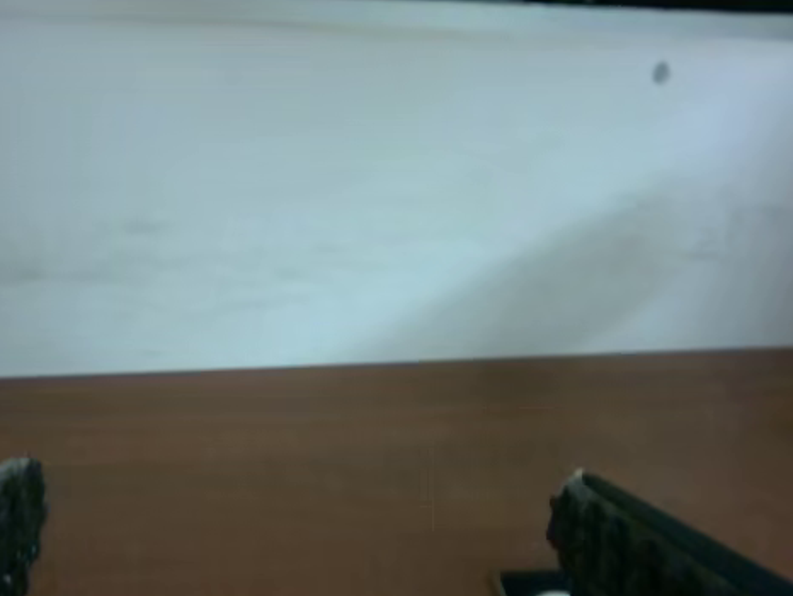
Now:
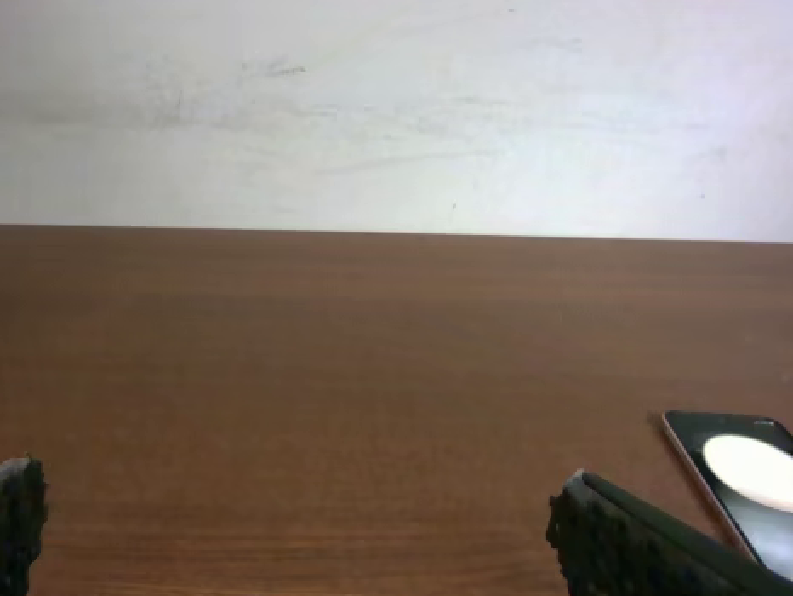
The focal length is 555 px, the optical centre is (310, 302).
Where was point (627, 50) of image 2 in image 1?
[460, 206]
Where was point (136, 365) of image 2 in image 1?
out of view
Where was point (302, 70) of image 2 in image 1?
[167, 227]
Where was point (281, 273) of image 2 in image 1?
[152, 429]
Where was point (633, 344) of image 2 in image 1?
[478, 488]
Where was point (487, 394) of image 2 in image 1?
[343, 565]
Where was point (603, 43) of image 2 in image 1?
[439, 200]
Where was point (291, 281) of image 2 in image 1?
[162, 439]
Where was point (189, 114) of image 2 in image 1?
[55, 269]
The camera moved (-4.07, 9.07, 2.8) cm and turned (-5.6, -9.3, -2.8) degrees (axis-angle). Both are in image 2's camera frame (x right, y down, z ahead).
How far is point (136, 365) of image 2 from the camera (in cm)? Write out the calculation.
In image 1: out of view, so can't triangulate
Estimated depth ≈ 40.3 cm
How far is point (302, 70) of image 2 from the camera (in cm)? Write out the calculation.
In image 1: (167, 227)
Lens distortion: small
Corrected for the turn = (167, 227) rotated by (5.6, 9.3, 2.8) degrees = (263, 169)
Disparity in y = 169 - 70 = 99 px
Pixels from centre = 169 - 302 = -133 px
Depth = (focal length * move down - pixels from centre * move ahead) / disparity = (555 * 9.07 - (-133) * 2.8) / 99 = (5033.85 - (-372.4)) / 99 = 5406.25 / 99 = 54.6 cm
